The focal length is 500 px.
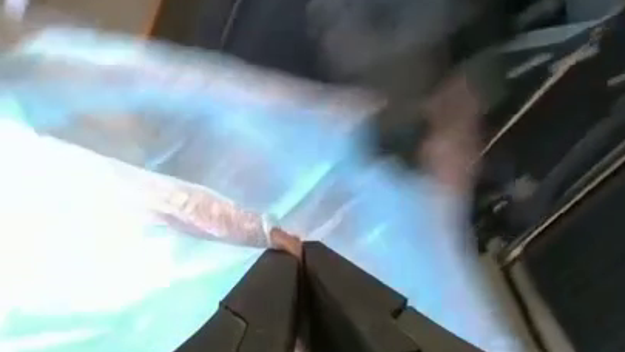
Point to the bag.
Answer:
(136, 201)

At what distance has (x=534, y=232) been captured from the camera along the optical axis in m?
2.422

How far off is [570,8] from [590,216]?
225.7cm

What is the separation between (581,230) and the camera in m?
2.244

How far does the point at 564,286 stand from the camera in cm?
228.1

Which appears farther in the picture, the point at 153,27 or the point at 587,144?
the point at 153,27

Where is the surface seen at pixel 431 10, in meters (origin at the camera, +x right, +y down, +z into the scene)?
(0.044, -0.062, 0.194)

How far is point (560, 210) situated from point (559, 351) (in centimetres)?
58.6

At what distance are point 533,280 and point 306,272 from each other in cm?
256.3

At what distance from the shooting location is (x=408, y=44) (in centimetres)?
19.7

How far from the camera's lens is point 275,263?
9.0 cm

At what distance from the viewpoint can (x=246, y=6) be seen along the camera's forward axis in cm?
143.6

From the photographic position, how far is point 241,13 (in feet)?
4.760

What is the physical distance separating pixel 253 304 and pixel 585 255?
2.441m

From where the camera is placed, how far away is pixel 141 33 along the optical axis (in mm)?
2434

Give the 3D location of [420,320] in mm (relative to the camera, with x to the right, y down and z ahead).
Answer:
(14, 20, 71)

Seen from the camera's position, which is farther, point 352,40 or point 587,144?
point 587,144
